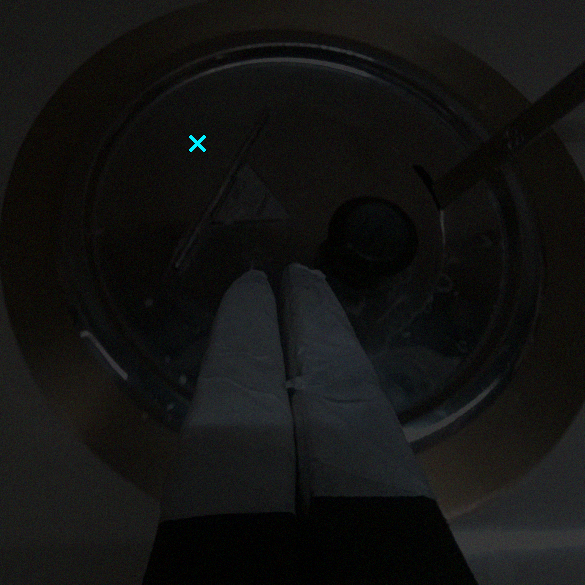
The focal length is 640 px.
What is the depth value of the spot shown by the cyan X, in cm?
~34.8 centimeters
